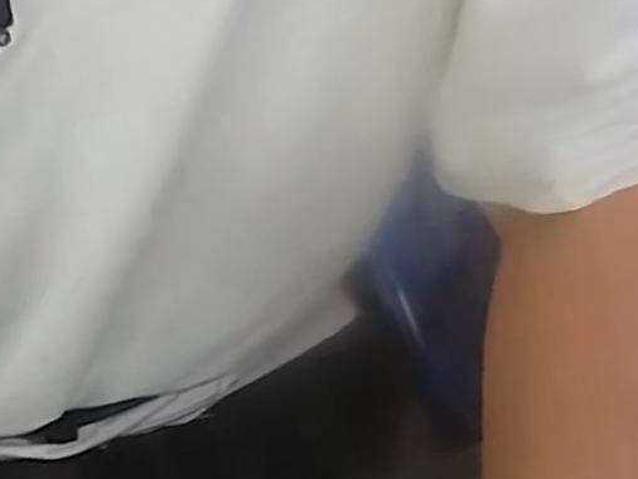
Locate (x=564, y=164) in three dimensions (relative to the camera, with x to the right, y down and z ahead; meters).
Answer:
(0.088, -0.026, 0.289)

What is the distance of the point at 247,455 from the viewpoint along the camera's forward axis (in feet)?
1.535

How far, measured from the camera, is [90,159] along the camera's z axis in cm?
29.6

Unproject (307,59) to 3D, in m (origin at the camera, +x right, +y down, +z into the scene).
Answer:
(-0.004, -0.063, 0.301)

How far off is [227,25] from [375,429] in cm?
24.9

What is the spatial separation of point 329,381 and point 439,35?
0.224 m

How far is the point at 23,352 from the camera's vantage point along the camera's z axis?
0.363m

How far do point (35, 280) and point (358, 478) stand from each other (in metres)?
0.209

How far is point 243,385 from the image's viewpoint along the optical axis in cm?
48.4

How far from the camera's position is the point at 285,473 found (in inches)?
17.93

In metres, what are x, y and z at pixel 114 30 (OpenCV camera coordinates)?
(-0.062, -0.062, 0.258)

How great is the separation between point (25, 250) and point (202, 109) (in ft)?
0.292

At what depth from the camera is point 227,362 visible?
455 mm

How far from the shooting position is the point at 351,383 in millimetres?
455

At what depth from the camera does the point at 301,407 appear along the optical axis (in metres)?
0.466

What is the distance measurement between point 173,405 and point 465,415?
17.5cm

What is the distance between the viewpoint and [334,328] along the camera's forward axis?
0.464 m
